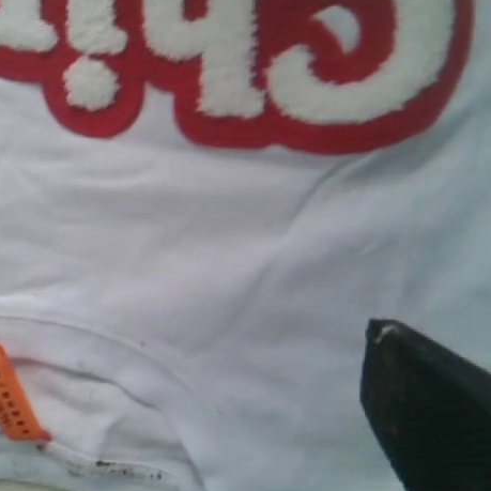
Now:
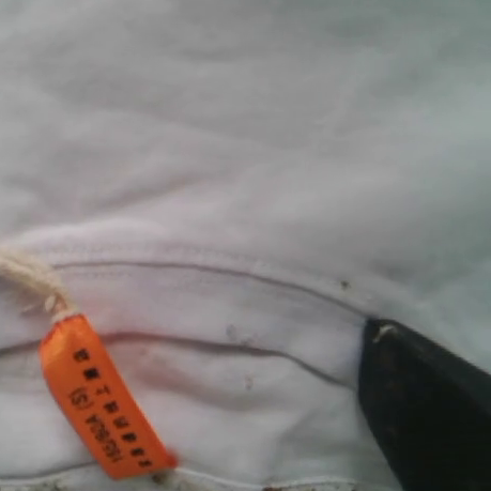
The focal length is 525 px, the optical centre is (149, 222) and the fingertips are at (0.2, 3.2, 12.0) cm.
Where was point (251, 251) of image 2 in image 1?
[93, 320]
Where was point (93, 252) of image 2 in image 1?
[8, 311]
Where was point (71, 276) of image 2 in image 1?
out of view
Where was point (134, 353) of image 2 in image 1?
[32, 372]
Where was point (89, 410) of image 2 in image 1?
out of view
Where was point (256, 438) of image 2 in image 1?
[95, 429]
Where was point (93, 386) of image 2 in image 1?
out of view
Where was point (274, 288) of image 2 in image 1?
[105, 341]
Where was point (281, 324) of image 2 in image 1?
[108, 363]
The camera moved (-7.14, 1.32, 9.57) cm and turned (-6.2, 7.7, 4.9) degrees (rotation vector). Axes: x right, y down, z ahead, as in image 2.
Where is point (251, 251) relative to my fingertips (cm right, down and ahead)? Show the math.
Match in image 1: (93, 320)
Lens distortion: small
Without the rotation = (93, 320) rotated by (6.2, -7.7, -4.9) degrees = (28, 271)
Parallax in x = 28 - 251 = -223 px
Pixels from centre = 28 - 149 = -121 px
Depth = (focal length * move right - pixels from centre * move ahead) / parallax = (525 * (-7.14) - (-121) * 9.57) / (-223) = (-3748.5 - (-1157.97)) / (-223) = -2590.53 / (-223) = 11.6 cm
Right of the camera = (x - centre x) * depth / focal length = (251 - 149) * 11.6 / 525 = 2.3 cm
Down from the camera = (y - centre y) * depth / focal length = (251 - 222) * 11.6 / 525 = 0.6 cm
From the fingertips = (right, down, depth) - fingertips = (2.3, 0.6, 11.6) - (0.2, 3.2, 12.0) = (2.1, -2.6, -0.4) cm
Between the fingers? no
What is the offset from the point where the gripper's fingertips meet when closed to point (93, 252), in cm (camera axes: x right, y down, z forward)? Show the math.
Match in image 1: (8, 311)
Lens distortion: small
Without the rotation = (8, 311) rotated by (6.2, -7.7, -4.9) degrees = (-62, 271)
Parallax in x = -62 - 93 = -155 px
Pixels from centre = -62 - 149 = -211 px
Depth = (focal length * move right - pixels from centre * move ahead) / parallax = (525 * (-7.14) - (-211) * 9.57) / (-155) = (-3748.5 - (-2019.27)) / (-155) = -1729.23 / (-155) = 11.2 cm
Right of the camera = (x - centre x) * depth / focal length = (93 - 149) * 11.2 / 525 = -1.2 cm
Down from the camera = (y - centre y) * depth / focal length = (252 - 222) * 11.2 / 525 = 0.6 cm
From the fingertips = (right, down, depth) - fingertips = (-1.2, 0.6, 11.2) - (0.2, 3.2, 12.0) = (-1.4, -2.6, -0.8) cm
Between the fingers? no
